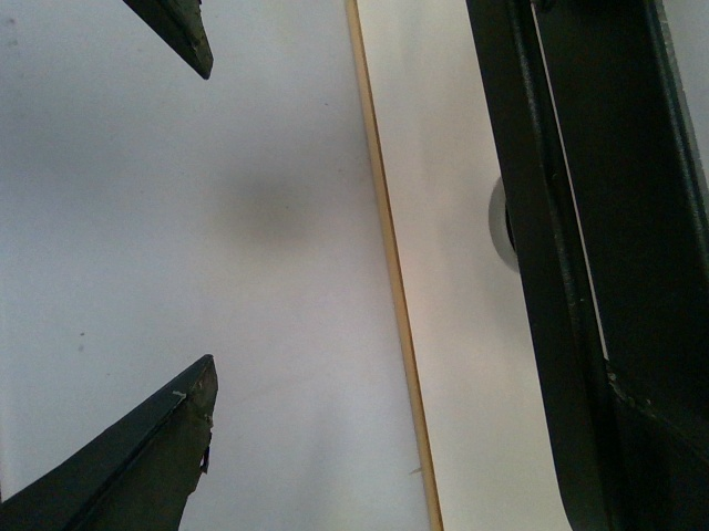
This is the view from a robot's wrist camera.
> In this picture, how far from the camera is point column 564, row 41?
The distance from the camera to point column 564, row 41 is 3.4 inches.
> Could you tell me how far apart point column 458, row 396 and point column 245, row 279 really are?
From point column 458, row 396 to point column 245, row 279 it is 4.7 inches.
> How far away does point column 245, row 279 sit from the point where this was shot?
Judging by eye, point column 245, row 279 is 8.9 inches from the camera.
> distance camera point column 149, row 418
From the lens, point column 149, row 418 is about 3.1 inches away.
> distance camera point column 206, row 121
The distance between the lens and point column 206, row 121 is 9.1 inches.
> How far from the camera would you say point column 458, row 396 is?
From where the picture was taken, point column 458, row 396 is about 7.8 inches away.
